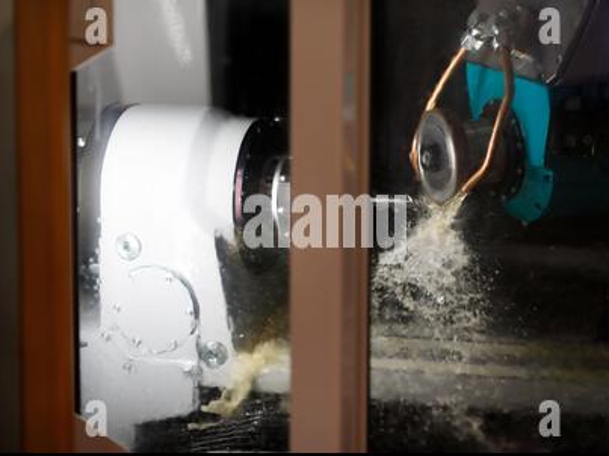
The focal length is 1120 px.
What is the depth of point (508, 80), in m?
1.186
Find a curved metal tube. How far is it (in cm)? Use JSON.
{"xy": [497, 123], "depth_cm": 118.9}
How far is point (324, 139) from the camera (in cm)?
119.0
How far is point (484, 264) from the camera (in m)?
1.203
